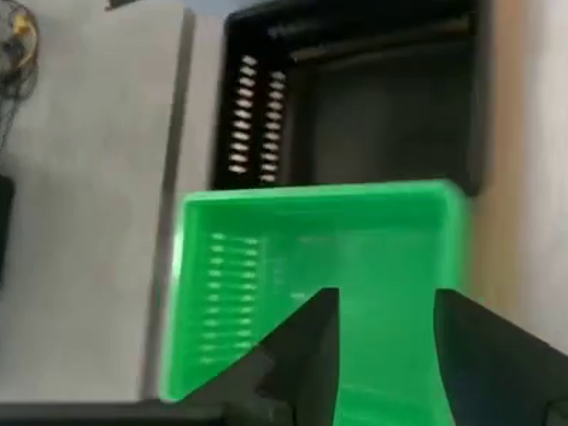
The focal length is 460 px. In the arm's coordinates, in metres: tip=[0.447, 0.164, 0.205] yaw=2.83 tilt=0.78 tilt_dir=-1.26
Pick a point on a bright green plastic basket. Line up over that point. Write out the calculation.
Bright green plastic basket: at (385, 280)
Spot straight below the gripper: (524, 329)
Gap right in the picture ≈ -0.082 m
Gap up in the picture ≈ 0.033 m
Picture right, in the arm's axes = (cos(yaw), sin(yaw)) = (cos(2.83), sin(2.83)) = (-0.952, 0.307)
Picture up, in the arm's axes = (-sin(yaw), cos(yaw)) = (-0.307, -0.952)
Move = gap right × picture right + gap up × picture up = -0.082 × (-0.952, 0.307) + 0.033 × (-0.307, -0.952) = (0.068, -0.057) m
Goal = tip + move = (0.447, 0.164) + (0.068, -0.057) = (0.515, 0.107) m
Distance to move = √(0.068² + (-0.057)²) = 0.089 m
Lined up already (within 0.02 m)? 0.089 ≥ 0.02, so no
